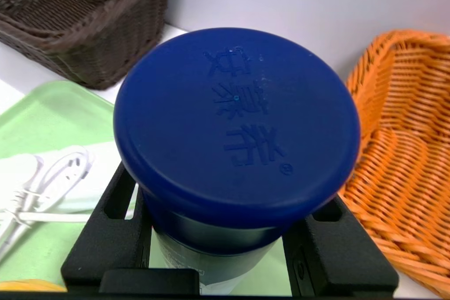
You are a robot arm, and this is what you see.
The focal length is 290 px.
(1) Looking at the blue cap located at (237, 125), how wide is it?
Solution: Around 5.3 cm
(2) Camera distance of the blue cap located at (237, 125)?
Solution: Around 6.1 cm
